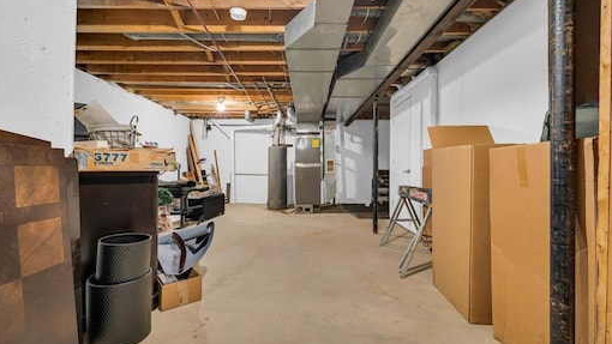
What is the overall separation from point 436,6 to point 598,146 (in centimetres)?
119

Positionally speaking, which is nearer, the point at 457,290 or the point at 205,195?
the point at 457,290

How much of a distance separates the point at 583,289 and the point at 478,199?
669 mm

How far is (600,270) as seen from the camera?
1074mm

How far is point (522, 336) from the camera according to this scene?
1.44 metres

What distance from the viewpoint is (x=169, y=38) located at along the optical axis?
2906 mm

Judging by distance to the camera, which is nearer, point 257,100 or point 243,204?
point 257,100

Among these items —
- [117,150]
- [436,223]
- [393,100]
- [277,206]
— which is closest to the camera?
[117,150]

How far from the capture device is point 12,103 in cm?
126

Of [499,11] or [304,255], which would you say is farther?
[304,255]

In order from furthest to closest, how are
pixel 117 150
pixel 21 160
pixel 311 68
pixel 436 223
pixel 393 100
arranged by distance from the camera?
1. pixel 393 100
2. pixel 311 68
3. pixel 436 223
4. pixel 117 150
5. pixel 21 160

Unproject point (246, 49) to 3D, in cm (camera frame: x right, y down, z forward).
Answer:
(-66, -136, 304)

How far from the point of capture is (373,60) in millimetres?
2726

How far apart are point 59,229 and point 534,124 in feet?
9.52

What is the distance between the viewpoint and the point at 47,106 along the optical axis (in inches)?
55.5

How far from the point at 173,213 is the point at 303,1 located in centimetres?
376

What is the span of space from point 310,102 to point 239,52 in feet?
4.46

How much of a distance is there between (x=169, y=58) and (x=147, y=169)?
88.2 inches

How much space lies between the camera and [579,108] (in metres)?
1.18

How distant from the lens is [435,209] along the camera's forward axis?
224cm

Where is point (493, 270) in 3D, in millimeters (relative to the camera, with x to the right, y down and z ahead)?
(1068, 557, 1628)

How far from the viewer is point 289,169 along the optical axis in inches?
276

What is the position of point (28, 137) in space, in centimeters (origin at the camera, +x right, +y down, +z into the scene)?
(-125, -16, 124)
